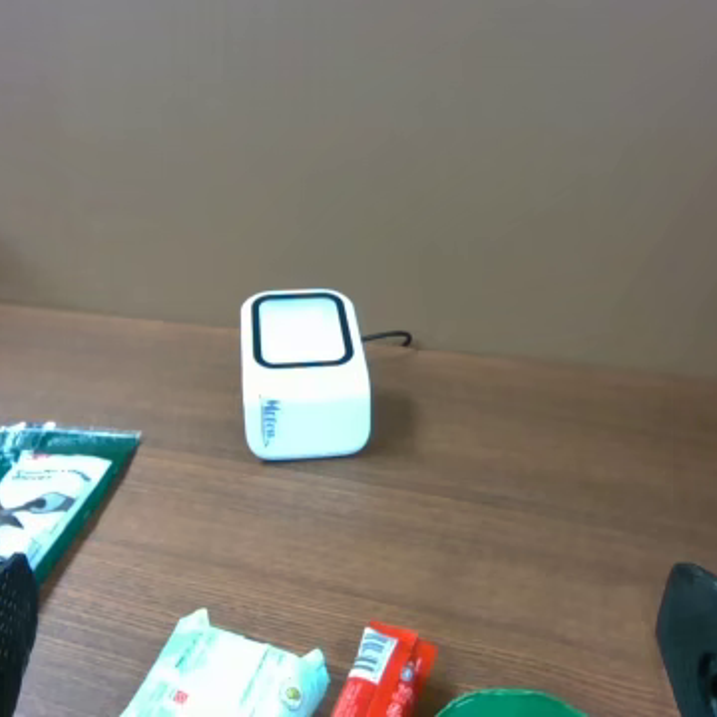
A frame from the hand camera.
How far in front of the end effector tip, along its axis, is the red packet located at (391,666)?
11.9 centimeters

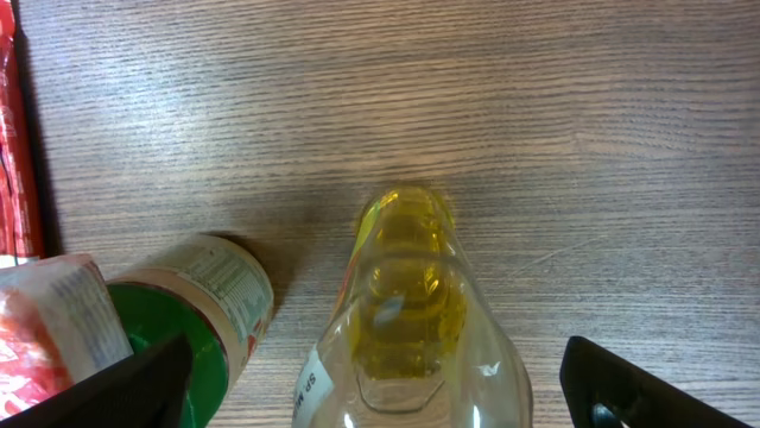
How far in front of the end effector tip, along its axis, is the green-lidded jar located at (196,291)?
4.7 centimeters

